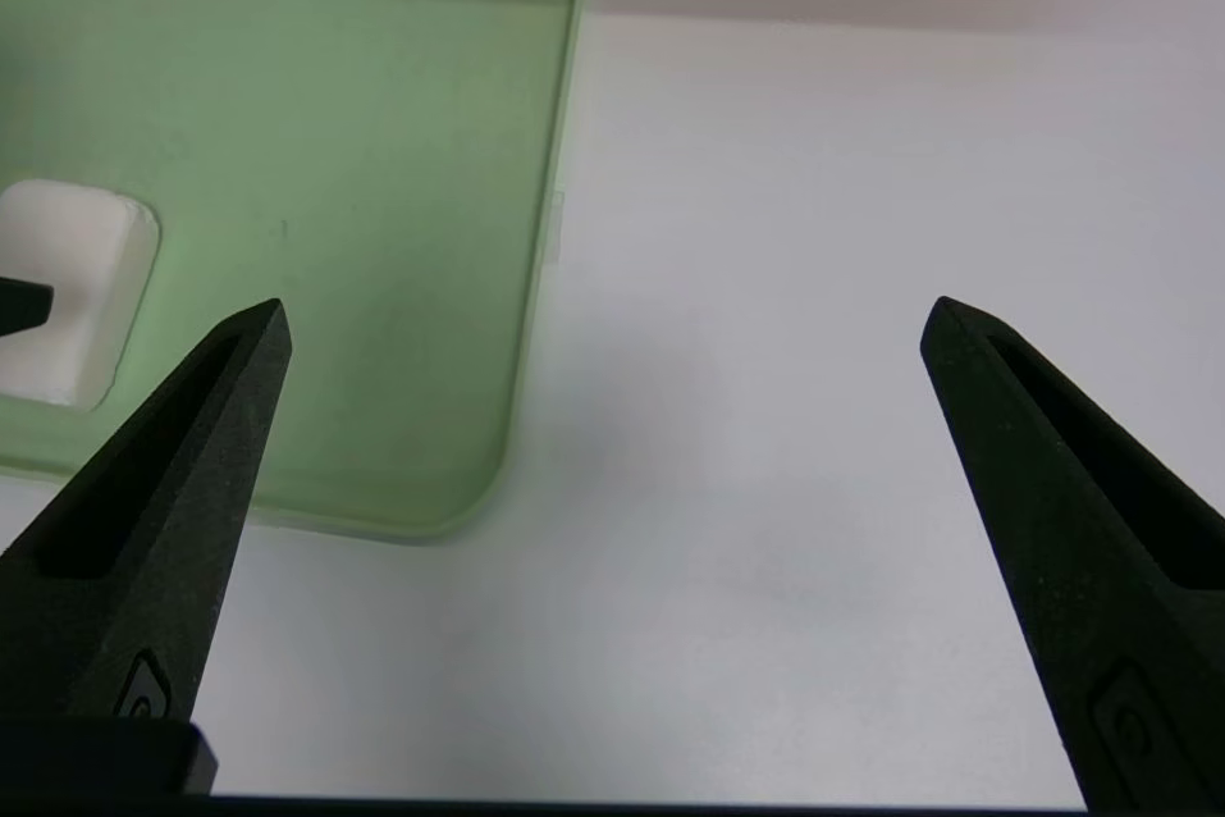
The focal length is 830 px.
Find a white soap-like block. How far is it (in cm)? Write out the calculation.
Pixel: (72, 236)
Opposite edges: (21, 397), (84, 186)
Apparent size = sqrt((84 - 21)^2 + (397 - 186)^2) = 220 px
True size: about 8.4 cm
Distance from the camera = focal length * true size / apparent size = 830 * 8.4 / 220 = 31.7 cm
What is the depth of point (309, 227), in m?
0.338
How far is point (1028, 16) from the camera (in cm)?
33.5
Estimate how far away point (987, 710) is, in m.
0.267
